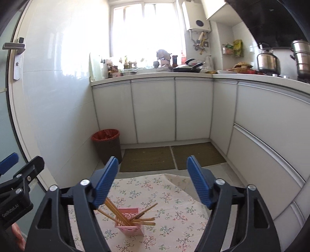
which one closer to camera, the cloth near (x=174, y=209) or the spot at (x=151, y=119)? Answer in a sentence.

Comparing how far the cloth near (x=174, y=209) and the spot at (x=151, y=119) are from the camera, the nearer is the cloth near (x=174, y=209).

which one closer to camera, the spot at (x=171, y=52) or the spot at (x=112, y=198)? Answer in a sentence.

Comparing how far the spot at (x=171, y=52) and the spot at (x=112, y=198) are from the camera, the nearer is the spot at (x=112, y=198).

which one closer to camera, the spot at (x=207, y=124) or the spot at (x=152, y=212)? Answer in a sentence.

Comparing how far the spot at (x=207, y=124) and the spot at (x=152, y=212) are from the camera, the nearer is the spot at (x=152, y=212).

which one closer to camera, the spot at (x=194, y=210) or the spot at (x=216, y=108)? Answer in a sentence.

Comparing how far the spot at (x=194, y=210) and the spot at (x=216, y=108) are from the camera, the nearer is the spot at (x=194, y=210).

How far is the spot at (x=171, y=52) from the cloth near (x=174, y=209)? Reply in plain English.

Straight-line distance, the spot at (x=171, y=52) to the cloth near (x=174, y=209): 176.5 centimeters.

